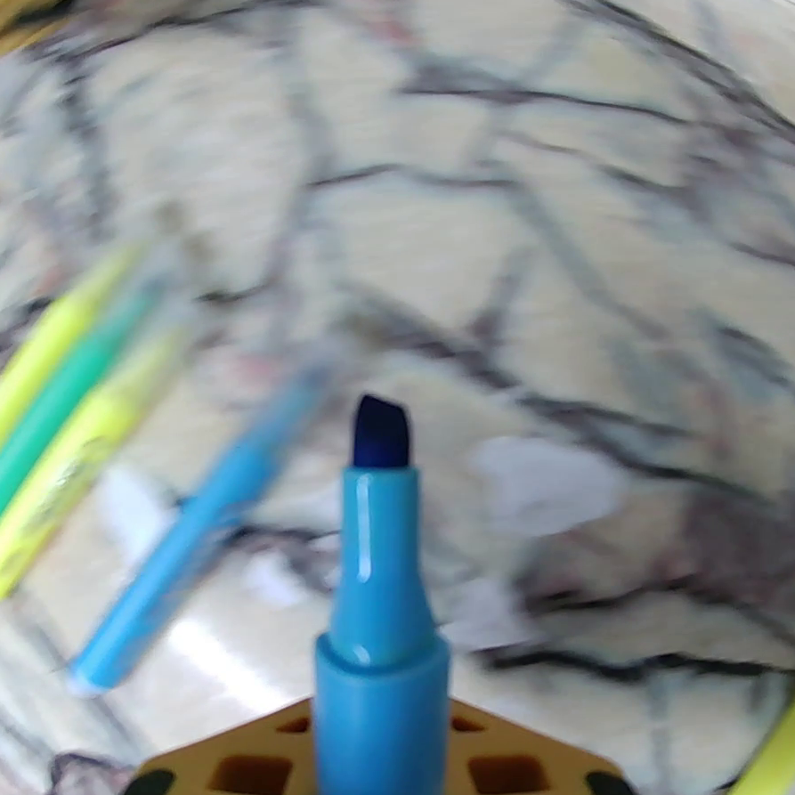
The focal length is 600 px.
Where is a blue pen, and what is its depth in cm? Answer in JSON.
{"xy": [251, 462], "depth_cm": 14.6}
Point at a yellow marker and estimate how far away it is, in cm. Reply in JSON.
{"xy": [73, 313], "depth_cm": 16.4}
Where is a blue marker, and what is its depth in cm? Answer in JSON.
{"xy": [382, 652], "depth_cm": 5.3}
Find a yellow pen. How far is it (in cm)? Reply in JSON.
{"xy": [105, 417], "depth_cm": 15.5}
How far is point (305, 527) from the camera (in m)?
0.151
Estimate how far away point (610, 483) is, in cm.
13.7
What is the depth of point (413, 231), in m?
0.159
